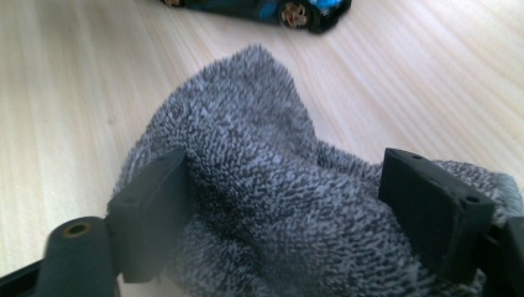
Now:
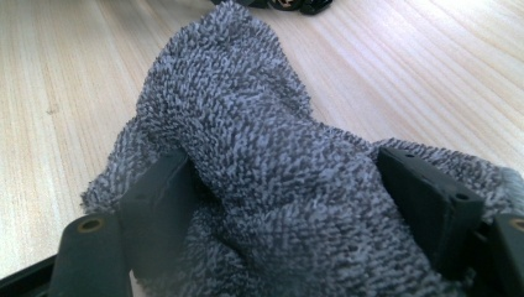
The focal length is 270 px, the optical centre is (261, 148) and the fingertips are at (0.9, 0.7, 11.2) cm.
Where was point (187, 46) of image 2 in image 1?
[219, 75]
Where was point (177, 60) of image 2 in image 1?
[209, 83]
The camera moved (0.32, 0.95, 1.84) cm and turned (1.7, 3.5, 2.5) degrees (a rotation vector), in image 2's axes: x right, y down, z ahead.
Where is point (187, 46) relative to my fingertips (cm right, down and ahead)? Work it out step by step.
Same point in image 1: (219, 75)
Lens distortion: small
Without the rotation = (219, 75) rotated by (-1.7, -3.5, -2.5) degrees = (199, 85)
Parallax in y = 85 − 46 = 39 px
Pixels from centre = 85 − 148 = -63 px
Depth = (focal length × move down − pixels from centre × move ahead) ÷ parallax = (270 × 0.95 − (-63) × 1.84) ÷ 39 = (256.5 − (-115.92)) ÷ 39 = 372.42 ÷ 39 = 9.5 cm
Right of the camera = (x − centre x) × depth ÷ focal length = (187 − 261) × 9.5 ÷ 270 = -2.6 cm
Down from the camera = (y − centre y) × depth ÷ focal length = (46 − 148) × 9.5 ÷ 270 = -3.6 cm
From the fingertips = (right, down, depth) − fingertips = (-2.6, -3.6, 9.5) − (0.9, 0.7, 11.2) = (-3.5, -4.3, -1.7) cm
Between the fingers? no
